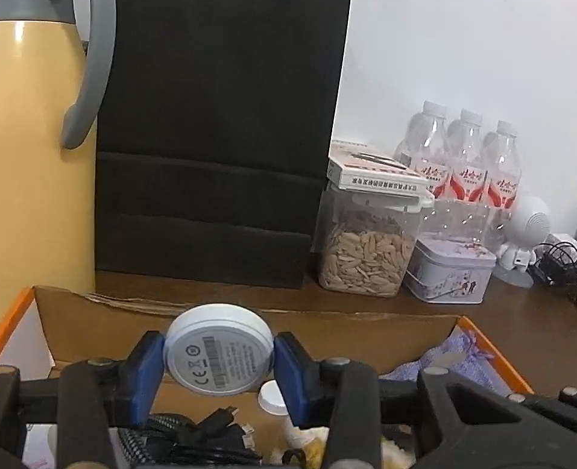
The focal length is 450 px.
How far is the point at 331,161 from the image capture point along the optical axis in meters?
0.45

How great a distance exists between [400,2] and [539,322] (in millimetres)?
448

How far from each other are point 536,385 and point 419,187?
236 mm

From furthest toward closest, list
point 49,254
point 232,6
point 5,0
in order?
1. point 232,6
2. point 49,254
3. point 5,0

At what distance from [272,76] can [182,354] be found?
338mm

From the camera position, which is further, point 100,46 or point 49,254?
point 49,254

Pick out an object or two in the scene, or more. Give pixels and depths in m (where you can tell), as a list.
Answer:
- purple pouch [447, 356]
- tin [453, 272]: 0.509 m
- black paper bag [217, 124]: 0.431 m
- yellow thermos jug [18, 166]: 0.271 m
- white cap [272, 396]

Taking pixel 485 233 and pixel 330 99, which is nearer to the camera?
pixel 330 99

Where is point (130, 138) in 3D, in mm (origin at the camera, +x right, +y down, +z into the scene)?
(-156, -96, 422)

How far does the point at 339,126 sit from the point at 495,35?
27.9 centimetres

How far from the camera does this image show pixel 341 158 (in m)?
0.46

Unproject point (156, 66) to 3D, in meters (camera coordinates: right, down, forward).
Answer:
(-0.125, -0.164, 0.404)

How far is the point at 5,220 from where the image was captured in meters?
0.28

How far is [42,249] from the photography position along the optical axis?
30.3cm

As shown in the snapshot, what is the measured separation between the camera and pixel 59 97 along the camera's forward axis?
27.5 cm

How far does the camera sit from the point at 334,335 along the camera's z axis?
320 millimetres

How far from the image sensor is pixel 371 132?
578 millimetres

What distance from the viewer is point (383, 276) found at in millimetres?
500
